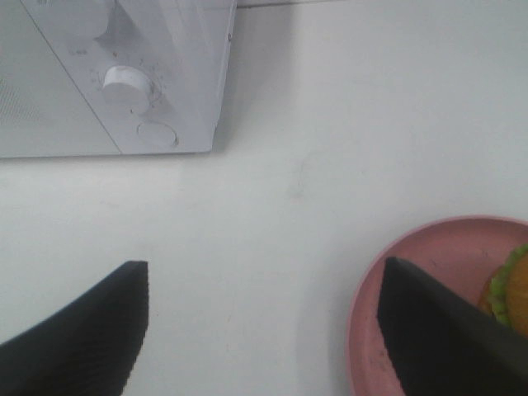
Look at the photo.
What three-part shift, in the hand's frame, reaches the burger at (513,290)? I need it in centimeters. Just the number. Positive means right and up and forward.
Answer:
(15, -8, 10)
